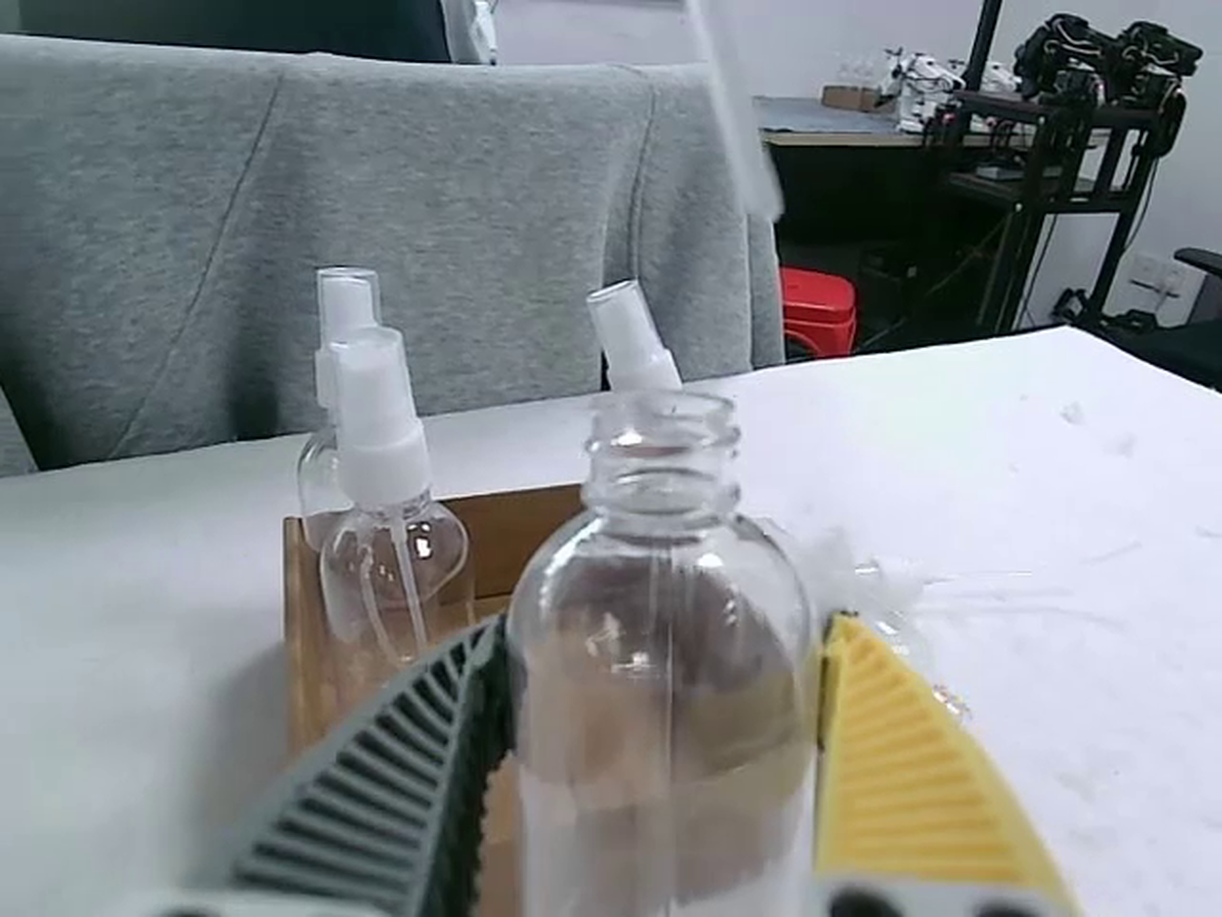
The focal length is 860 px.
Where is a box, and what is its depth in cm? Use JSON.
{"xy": [506, 524], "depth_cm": 38.4}
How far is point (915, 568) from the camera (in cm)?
42.7
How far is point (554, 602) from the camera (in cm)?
11.5
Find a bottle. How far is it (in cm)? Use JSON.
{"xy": [663, 654], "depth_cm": 10.9}
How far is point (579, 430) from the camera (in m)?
0.559
